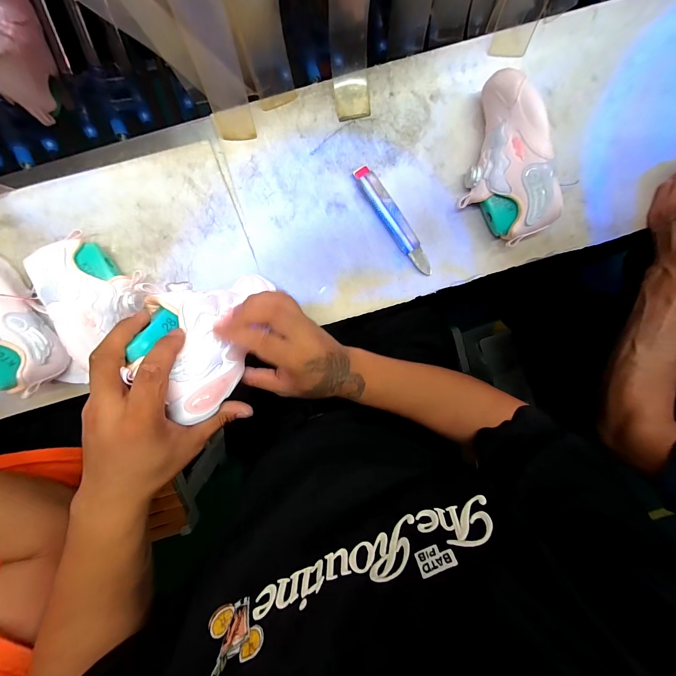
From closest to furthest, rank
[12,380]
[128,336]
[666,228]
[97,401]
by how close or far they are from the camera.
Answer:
[97,401]
[128,336]
[12,380]
[666,228]

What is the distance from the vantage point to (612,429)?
0.388 m

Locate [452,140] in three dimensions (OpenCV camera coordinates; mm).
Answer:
(149, -259, 387)

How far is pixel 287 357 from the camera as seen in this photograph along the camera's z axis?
11.04 inches

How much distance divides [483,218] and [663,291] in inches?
9.53

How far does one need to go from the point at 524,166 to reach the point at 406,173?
0.137 meters

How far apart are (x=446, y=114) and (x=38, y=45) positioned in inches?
20.03

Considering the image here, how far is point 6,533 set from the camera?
35.6 centimetres

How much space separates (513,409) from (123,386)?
1.291ft

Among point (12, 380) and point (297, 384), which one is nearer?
point (297, 384)

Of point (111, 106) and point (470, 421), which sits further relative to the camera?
point (111, 106)

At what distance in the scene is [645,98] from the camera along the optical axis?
1.257ft

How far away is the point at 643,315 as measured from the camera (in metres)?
0.390

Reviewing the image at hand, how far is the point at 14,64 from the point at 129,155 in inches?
5.35

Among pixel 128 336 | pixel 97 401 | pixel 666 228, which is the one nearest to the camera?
pixel 97 401

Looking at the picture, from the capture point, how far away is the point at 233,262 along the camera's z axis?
1.296 feet

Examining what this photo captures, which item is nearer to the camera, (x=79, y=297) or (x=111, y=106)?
(x=79, y=297)

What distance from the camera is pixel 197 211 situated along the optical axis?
0.389 meters

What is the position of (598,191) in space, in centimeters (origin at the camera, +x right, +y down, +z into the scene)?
(35.1, -19.8, 39.9)

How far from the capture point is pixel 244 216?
39.2 centimetres

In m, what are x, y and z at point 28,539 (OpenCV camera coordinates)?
(-0.386, 0.251, 0.369)

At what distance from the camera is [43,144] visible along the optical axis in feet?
1.350

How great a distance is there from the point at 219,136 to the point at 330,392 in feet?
1.142
